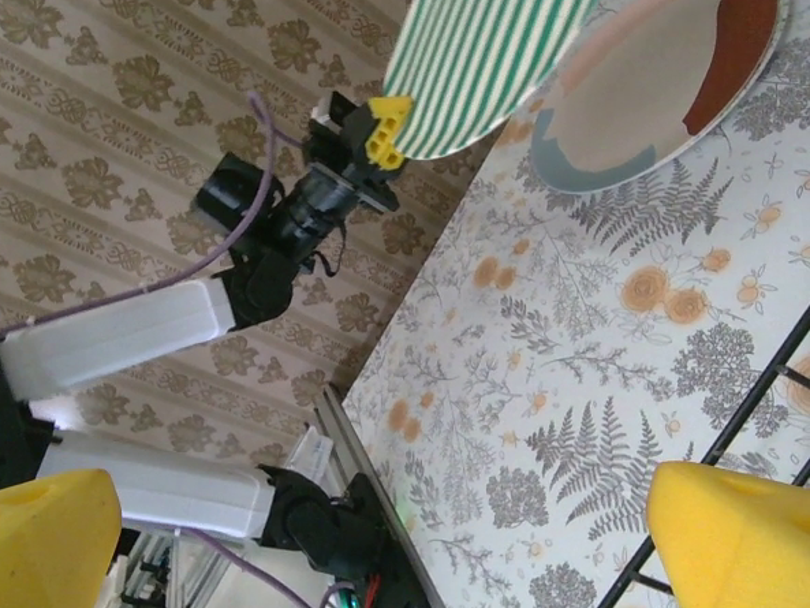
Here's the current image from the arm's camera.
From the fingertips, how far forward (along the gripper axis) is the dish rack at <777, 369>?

about 11.4 centimetres

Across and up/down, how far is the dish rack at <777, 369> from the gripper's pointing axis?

16.6 centimetres right and 5.2 centimetres down

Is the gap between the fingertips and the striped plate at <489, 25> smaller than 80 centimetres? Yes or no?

yes

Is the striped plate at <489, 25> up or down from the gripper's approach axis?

up

